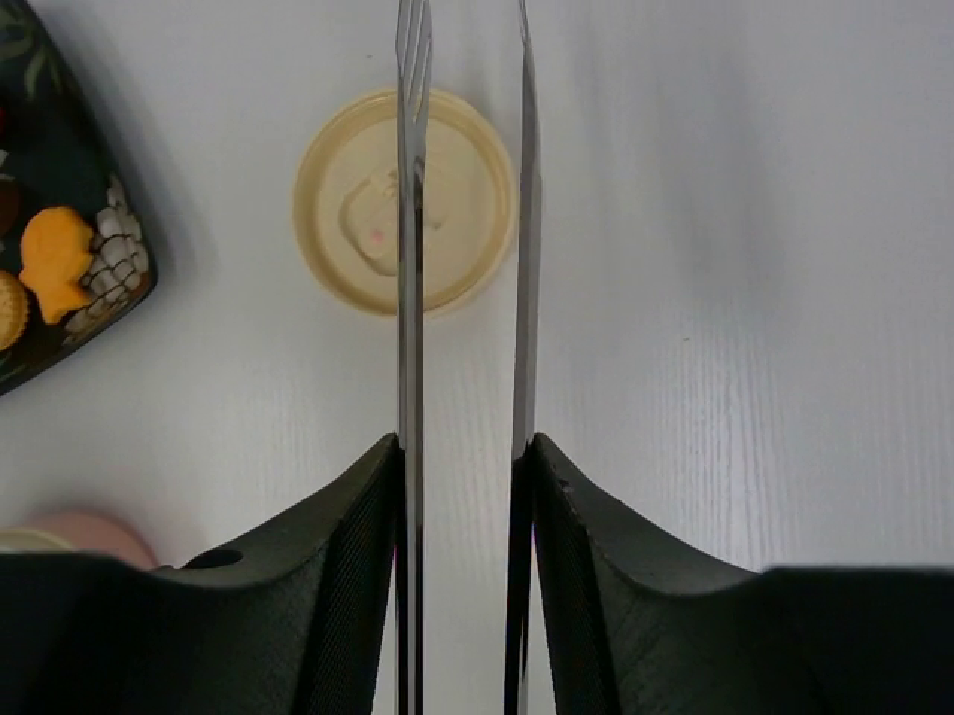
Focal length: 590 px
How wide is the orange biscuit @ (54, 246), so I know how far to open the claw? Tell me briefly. 35 millimeters or so.
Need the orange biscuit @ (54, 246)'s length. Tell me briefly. About 64 millimeters, I think.
